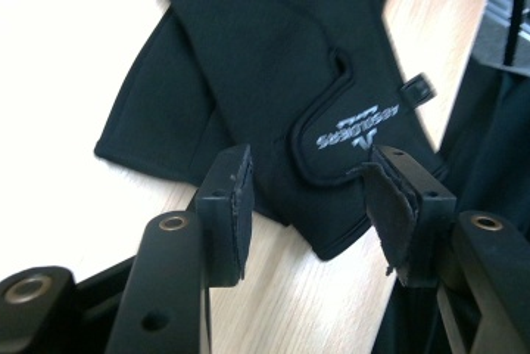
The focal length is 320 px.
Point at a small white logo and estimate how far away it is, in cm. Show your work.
Pixel: (357, 129)
Edges: (353, 116), (368, 148)
Size in the image = sqrt((368 - 353)^2 + (148 - 116)^2) = 35 px
Real size: about 1.6 cm
Distance = focal length * real size / size in the image = 320 * 1.6 / 35 = 14.6 cm
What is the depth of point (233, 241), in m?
0.081
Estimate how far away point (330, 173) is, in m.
0.138
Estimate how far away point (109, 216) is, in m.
0.137
